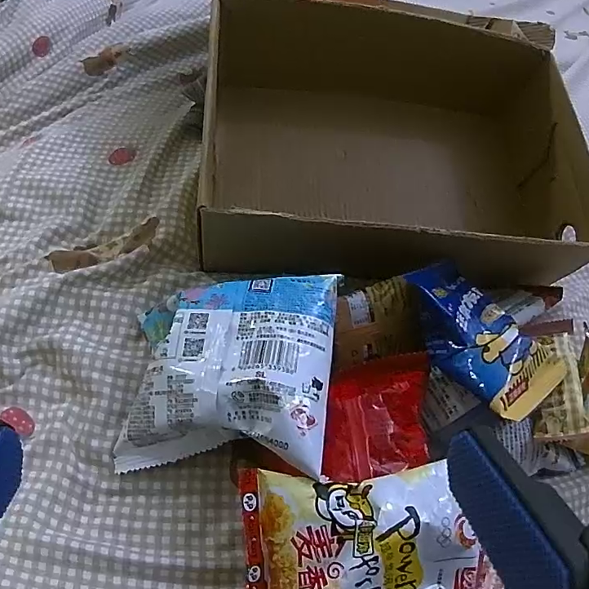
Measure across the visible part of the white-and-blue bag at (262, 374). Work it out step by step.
True size ≈ 8.5 cm
Edge pixels: (148, 370), (330, 377)
Size in the image = √((330 - 148)² + (377 - 370)²) = 182 px
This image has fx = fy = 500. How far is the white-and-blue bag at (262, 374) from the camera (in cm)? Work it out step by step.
Distance = focal length × true size / size in the image = 500 × 8.5 / 182 = 23.4 cm
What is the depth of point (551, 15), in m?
0.740
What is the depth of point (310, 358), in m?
0.219
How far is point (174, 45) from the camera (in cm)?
48.4
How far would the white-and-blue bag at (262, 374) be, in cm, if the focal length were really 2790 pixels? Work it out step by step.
Distance = focal length × true size / size in the image = 2790 × 8.5 / 182 = 130.3 cm
